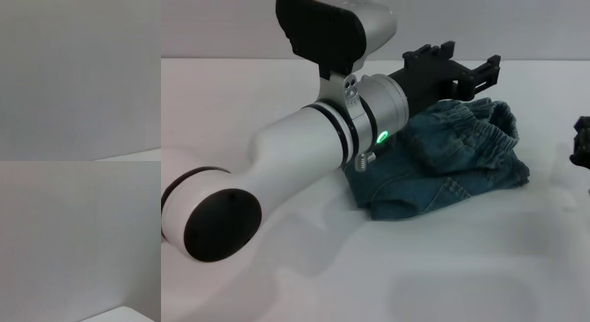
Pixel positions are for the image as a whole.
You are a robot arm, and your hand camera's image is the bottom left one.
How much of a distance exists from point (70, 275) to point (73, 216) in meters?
0.142

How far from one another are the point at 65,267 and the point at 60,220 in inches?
4.42

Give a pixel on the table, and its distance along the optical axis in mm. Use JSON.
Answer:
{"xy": [121, 315], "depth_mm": 642}

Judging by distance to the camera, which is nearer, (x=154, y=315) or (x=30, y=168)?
(x=30, y=168)

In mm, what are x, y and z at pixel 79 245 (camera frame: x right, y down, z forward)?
(-3, 9, 474)

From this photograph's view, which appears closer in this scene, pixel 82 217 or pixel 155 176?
pixel 82 217

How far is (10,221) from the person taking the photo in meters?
0.355

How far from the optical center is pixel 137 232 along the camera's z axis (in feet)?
2.010

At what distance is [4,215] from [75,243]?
0.176 metres

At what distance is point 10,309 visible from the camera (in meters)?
0.415

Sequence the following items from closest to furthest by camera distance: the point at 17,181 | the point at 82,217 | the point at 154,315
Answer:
the point at 17,181, the point at 82,217, the point at 154,315

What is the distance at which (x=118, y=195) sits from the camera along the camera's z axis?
1.689 ft

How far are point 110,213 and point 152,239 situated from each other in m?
0.233

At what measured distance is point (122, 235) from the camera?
0.571 metres

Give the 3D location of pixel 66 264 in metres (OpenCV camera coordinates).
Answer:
(-0.032, 0.052, 0.465)

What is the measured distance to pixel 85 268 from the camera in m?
0.511

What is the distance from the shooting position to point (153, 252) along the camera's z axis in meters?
0.705

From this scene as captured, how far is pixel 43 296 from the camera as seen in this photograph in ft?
1.491
